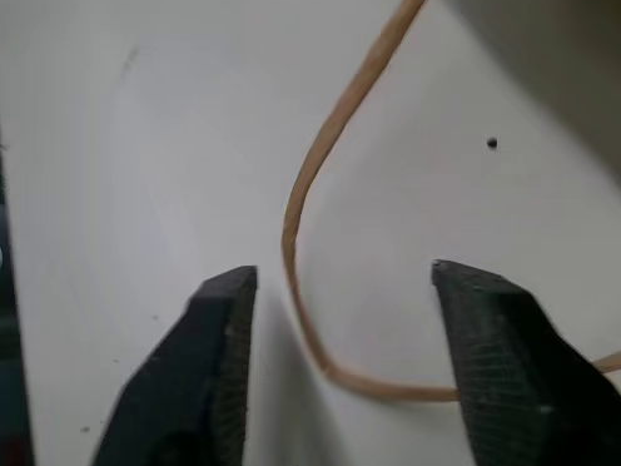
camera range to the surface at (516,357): 7cm
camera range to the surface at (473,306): 8cm
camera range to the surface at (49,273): 14cm
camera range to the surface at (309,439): 11cm
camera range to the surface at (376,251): 13cm
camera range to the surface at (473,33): 16cm
